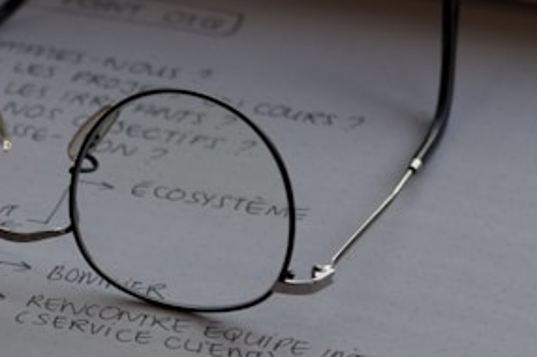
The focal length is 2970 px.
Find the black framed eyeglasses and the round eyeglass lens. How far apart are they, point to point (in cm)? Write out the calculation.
Black framed eyeglasses: at (166, 171), depth ≈ 66.0 cm
Round eyeglass lens: at (183, 203), depth ≈ 65.1 cm
Difference in the image plane ≈ 0.8 cm
Depth difference = 66.0 − 65.1 = 0.9 cm
Total distance = √(difference in the image plane² + depth difference²) = √(0.8² + 0.9²) = 1.2 cm
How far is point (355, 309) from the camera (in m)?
0.619
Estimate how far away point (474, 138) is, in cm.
68.1
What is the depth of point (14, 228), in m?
0.644
